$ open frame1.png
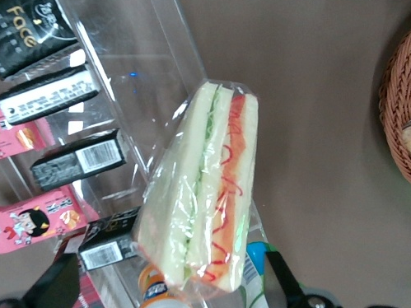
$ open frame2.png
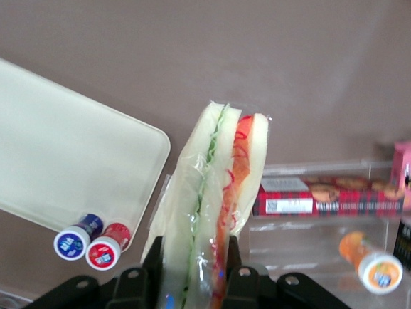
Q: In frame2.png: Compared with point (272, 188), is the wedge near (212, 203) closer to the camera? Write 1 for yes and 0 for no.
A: 1
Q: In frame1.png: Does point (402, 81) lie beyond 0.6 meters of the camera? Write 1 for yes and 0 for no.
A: 0
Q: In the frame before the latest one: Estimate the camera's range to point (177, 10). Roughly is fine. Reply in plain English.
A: Maybe 0.36 meters.
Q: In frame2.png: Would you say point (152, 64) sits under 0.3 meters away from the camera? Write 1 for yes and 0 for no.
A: 0
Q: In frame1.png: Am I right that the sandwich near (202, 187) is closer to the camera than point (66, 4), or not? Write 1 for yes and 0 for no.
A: 1
